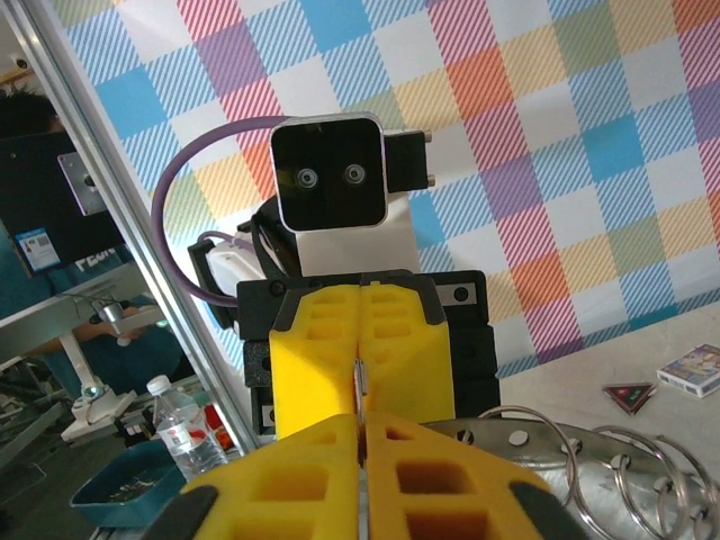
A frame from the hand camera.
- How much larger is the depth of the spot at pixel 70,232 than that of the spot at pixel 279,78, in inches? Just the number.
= 4.3
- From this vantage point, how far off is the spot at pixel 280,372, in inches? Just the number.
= 4.5
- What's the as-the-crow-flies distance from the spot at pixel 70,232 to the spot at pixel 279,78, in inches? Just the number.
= 18.6
